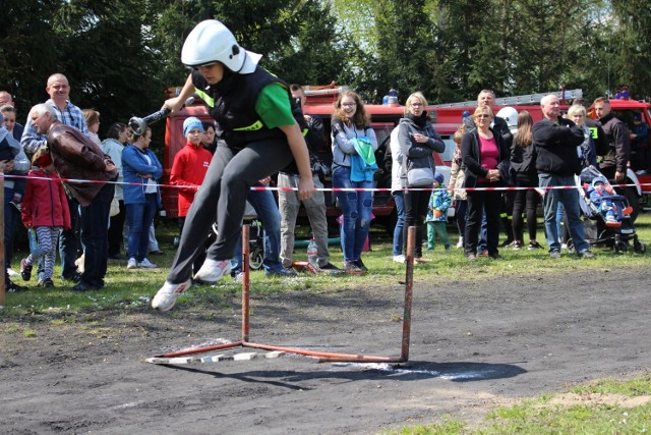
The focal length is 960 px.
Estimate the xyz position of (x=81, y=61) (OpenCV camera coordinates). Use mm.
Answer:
(-4860, -3105, 19078)

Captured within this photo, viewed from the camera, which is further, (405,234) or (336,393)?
(405,234)

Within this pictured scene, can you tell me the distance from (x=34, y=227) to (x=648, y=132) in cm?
1756

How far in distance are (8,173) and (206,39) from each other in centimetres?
470

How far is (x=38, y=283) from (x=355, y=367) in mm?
5360

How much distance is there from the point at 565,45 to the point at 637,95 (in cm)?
311

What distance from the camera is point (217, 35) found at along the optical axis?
666 centimetres

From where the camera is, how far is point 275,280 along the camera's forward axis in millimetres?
11375

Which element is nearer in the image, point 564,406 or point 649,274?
point 564,406

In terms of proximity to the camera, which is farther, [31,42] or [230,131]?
[31,42]

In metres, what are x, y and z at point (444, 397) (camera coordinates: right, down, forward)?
(0.77, 1.17, 6.20)

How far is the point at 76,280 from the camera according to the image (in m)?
11.5

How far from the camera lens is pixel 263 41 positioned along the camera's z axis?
24062 millimetres

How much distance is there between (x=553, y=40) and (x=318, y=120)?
2389 centimetres

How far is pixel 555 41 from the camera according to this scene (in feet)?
111

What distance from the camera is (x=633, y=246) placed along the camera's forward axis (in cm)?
1479

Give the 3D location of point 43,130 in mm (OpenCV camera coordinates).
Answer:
(-3155, -966, 10688)

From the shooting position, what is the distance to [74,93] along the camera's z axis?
18656mm

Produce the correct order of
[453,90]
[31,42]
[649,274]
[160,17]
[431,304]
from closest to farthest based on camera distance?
[431,304] → [649,274] → [31,42] → [160,17] → [453,90]

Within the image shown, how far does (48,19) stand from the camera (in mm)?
18141

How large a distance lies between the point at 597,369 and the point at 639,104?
61.8 ft

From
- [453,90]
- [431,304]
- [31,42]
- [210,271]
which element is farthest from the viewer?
[453,90]

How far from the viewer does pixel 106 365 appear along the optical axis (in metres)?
7.30
